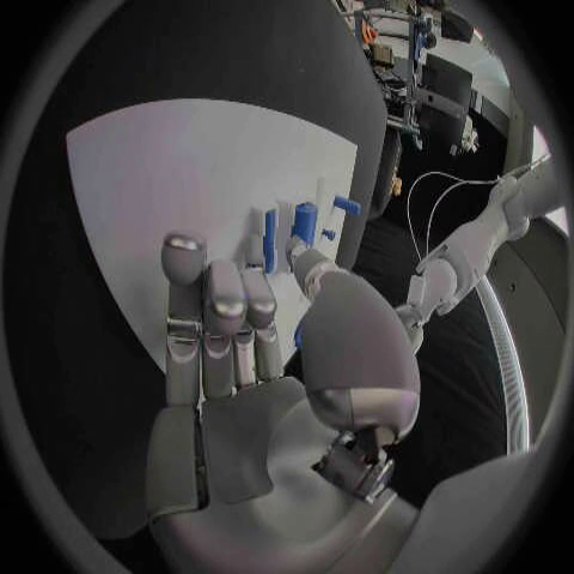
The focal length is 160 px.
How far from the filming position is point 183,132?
6.2 centimetres

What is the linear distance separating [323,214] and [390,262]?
1639 millimetres

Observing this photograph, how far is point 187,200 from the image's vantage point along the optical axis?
81 mm

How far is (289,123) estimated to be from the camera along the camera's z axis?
0.382 ft

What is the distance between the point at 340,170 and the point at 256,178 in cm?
17.7

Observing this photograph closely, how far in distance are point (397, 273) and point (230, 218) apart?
1.716m

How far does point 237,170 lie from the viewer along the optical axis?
0.329ft

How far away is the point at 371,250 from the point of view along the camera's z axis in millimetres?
1578

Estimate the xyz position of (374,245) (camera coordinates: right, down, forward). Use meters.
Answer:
(1.063, -0.384, 1.652)

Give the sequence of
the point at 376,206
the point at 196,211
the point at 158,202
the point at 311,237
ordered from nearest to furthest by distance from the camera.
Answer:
the point at 158,202 < the point at 196,211 < the point at 311,237 < the point at 376,206

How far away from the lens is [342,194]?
26.6 cm

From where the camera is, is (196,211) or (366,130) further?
(366,130)

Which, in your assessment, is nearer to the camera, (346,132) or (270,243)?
(270,243)

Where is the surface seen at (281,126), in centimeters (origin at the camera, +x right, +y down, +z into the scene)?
(-0.1, -11.1, 11.1)

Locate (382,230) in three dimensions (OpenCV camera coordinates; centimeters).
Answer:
(139.4, -64.2, 194.8)

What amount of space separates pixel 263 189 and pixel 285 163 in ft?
0.105

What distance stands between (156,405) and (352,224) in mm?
524

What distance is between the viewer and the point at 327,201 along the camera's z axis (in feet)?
0.731

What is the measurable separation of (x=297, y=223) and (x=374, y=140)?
429mm

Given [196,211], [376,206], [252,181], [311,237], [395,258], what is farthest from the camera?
[395,258]

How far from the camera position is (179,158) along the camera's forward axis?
0.222ft

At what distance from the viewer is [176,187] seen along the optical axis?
7.3 cm

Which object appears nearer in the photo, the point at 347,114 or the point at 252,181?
the point at 252,181
